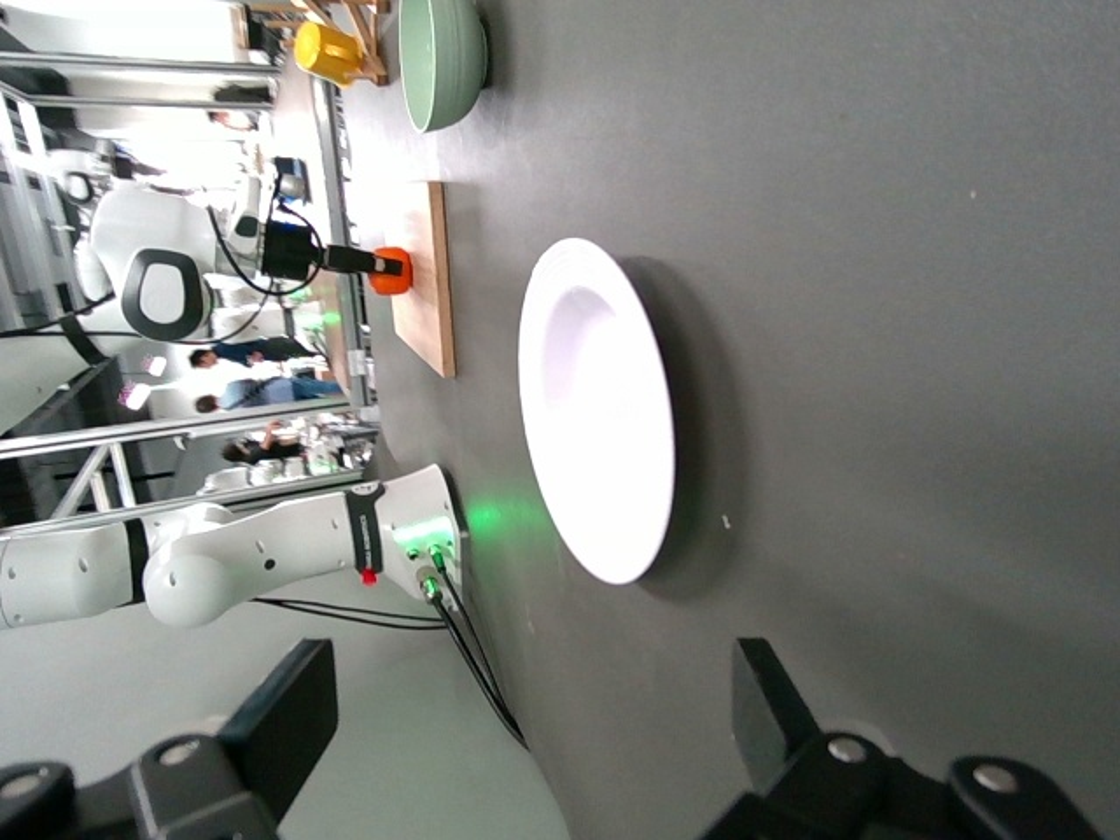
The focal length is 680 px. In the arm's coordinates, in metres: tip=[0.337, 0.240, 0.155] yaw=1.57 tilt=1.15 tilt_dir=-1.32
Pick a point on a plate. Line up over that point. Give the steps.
Plate: at (597, 410)
Spot straight below the gripper: (975, 521)
Gap right in the picture ≈ -0.266 m
Gap up in the picture ≈ -0.038 m (measured parallel to the ground, though from here the point appears above the landing spot)
Picture right, in the arm's axes = (cos(yaw), sin(yaw)) = (cos(1.57), sin(1.57)) = (0.001, 1.000)
Picture up, in the arm's axes = (-sin(yaw), cos(yaw)) = (-1.000, 0.001)
Move = gap right · picture right + gap up · picture up = -0.266 · (0.001, 1.000) + (-0.038) · (-1.000, 0.001) = (0.038, -0.266) m
Target = tip + move = (0.337, 0.240) + (0.038, -0.266) = (0.375, -0.026) m
Distance to move = √(0.038² + (-0.266)²) = 0.269 m
Lined up already (within 0.02 m)? 0.269 ≥ 0.02, so no
